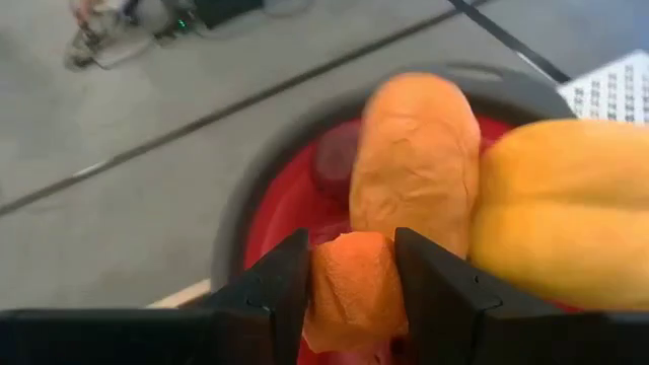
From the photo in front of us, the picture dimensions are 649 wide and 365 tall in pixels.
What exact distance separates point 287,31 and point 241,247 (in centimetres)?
240.9

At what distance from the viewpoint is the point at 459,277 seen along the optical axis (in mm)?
71

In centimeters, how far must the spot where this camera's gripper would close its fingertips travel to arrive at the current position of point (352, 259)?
1.6

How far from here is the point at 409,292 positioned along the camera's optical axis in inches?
3.57

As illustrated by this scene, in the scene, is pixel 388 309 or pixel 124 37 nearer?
pixel 388 309

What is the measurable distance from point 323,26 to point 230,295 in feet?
8.015

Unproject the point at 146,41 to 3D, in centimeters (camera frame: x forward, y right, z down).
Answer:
(264.1, -146.2, -117.8)

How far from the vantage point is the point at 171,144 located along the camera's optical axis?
1.872 m

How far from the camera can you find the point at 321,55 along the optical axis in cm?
207.4

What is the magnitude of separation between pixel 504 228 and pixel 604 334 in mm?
79

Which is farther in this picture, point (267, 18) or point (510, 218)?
point (267, 18)

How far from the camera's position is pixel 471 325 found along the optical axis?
2.41 inches

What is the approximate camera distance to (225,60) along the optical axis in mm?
2264

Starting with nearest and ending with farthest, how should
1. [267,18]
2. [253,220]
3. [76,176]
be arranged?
[253,220] < [76,176] < [267,18]

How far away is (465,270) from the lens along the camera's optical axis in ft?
0.245

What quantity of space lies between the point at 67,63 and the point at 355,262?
11.588ft

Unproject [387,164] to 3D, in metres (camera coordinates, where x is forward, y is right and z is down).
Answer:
(0.119, 0.022, -0.008)

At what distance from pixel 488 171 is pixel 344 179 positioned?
0.246 ft

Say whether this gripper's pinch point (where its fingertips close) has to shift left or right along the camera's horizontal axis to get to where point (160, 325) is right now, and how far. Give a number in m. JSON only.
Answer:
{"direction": "left", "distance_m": 0.027}

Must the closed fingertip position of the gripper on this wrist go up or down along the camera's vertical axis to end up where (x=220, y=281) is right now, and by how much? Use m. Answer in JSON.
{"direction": "down", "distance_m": 0.030}

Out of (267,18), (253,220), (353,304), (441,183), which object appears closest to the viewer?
(353,304)

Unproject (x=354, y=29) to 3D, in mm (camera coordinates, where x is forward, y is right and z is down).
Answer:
(2152, 182, -1027)

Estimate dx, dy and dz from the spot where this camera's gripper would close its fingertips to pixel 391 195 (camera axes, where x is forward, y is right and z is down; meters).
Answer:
(0.007, 0.013, -0.016)

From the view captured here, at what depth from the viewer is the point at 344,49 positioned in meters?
2.059

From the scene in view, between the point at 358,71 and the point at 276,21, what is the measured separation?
0.913 metres

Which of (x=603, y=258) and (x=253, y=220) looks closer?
(x=603, y=258)

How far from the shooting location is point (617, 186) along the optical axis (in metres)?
0.099
